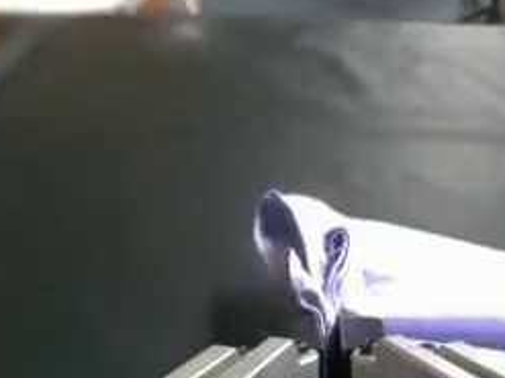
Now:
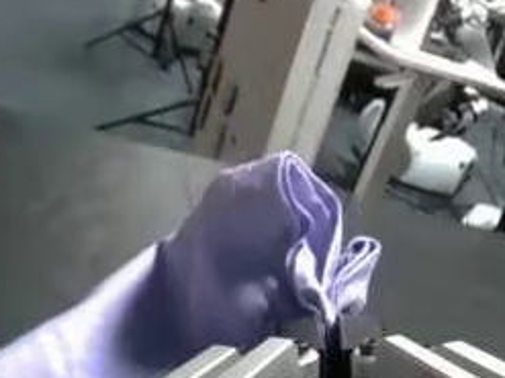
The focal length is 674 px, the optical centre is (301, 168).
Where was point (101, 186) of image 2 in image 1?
out of view
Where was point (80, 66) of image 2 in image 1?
[355, 3]
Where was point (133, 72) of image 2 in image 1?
out of view
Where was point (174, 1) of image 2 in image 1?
out of view
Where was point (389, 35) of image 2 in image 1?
out of view
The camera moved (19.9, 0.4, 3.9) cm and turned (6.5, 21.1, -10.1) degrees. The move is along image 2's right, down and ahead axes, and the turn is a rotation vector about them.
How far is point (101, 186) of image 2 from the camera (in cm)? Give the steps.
Match in image 1: out of view, so can't triangulate
Depth ≈ 50.3 cm
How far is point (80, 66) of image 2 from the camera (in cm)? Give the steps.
Match in image 1: (355, 3)
Lens distortion: small
Corrected for the turn = (355, 3) rotated by (-6.5, -21.1, 10.1) degrees = (126, 69)
Parallax in x = 126 - 80 = 46 px
Pixels from centre = 126 - 301 = -175 px
Depth = (focal length × move right - pixels from centre × move ahead) / parallax = (674 × 19.9 - (-175) × 3.9) / 46 = (13412.6 - (-682.5)) / 46 = 14095.1 / 46 = 306.4 cm
